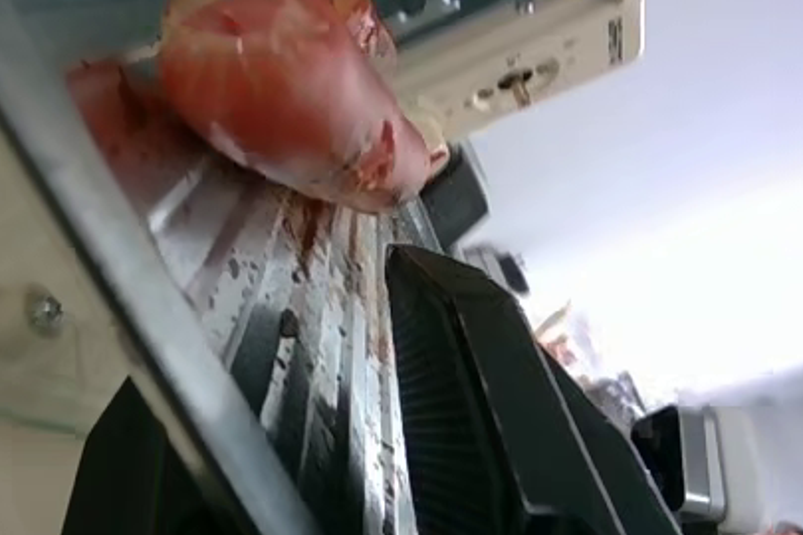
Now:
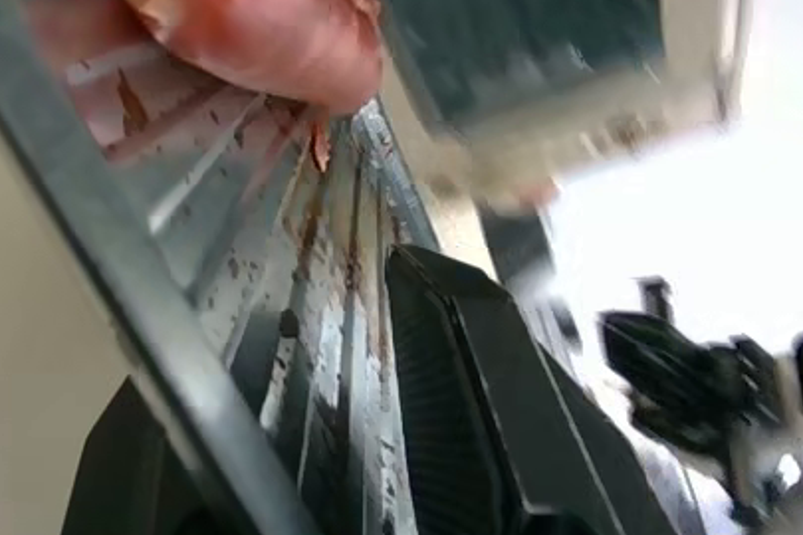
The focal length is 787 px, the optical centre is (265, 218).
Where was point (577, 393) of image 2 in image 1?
on the gripper
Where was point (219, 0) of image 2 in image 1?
moved
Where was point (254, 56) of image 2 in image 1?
moved
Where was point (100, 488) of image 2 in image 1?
on the gripper
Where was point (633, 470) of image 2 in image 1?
on the gripper
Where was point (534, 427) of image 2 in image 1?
on the gripper
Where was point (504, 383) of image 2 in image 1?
on the gripper
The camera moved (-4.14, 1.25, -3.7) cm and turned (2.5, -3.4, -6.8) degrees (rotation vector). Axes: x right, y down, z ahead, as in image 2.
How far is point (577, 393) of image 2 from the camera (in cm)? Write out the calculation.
In image 1: it moves with the camera, so can't triangulate
Depth ≈ 6.9 cm
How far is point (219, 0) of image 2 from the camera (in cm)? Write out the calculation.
In image 1: it moved, so can't triangulate
Depth ≈ 7.4 cm
